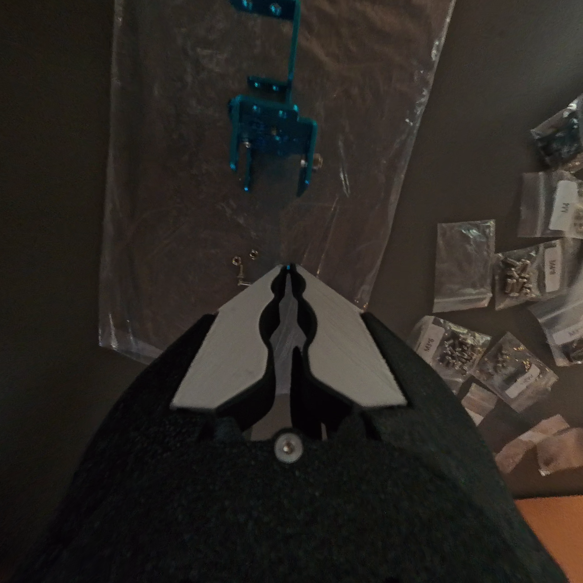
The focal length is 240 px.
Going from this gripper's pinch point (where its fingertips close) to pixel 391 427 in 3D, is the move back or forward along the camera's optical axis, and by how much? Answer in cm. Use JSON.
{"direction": "back", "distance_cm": 9.3}

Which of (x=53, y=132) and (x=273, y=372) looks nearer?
(x=273, y=372)

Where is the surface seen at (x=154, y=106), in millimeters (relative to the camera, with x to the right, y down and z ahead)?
(-78, -105, 139)

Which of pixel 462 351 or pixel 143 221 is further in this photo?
pixel 462 351

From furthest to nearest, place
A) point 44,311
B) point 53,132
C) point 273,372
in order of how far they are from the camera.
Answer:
point 44,311, point 53,132, point 273,372

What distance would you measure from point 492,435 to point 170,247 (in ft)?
0.923

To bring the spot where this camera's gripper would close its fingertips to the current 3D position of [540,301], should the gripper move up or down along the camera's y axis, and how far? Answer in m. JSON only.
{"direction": "down", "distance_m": 0.022}

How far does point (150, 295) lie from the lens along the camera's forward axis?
6.34 inches

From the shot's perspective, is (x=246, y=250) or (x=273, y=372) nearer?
(x=273, y=372)

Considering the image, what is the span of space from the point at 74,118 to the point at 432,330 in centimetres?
25.9

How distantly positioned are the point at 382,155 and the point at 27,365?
10.67 inches

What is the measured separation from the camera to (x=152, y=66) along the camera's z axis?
13.5 cm

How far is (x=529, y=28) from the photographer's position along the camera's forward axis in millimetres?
139

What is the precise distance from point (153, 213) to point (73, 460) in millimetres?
194

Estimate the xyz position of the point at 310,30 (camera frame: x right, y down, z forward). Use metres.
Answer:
(0.010, -0.144, 0.135)

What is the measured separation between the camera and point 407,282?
16.8 cm

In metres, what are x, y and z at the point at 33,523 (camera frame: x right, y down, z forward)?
(-0.204, 0.183, 0.193)

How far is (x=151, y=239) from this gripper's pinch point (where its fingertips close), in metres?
0.089

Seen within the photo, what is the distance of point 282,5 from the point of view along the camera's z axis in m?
0.086

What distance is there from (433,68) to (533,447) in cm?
28.7

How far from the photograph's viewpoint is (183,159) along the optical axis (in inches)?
5.73

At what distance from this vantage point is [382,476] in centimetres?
4.7

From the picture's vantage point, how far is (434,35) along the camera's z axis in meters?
0.138

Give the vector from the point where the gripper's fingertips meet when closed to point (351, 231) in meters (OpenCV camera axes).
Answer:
(0.040, -0.024, 0.007)

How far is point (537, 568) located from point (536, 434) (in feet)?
0.742

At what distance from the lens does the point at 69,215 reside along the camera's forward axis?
149 millimetres

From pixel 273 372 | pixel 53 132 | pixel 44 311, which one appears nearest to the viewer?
pixel 273 372
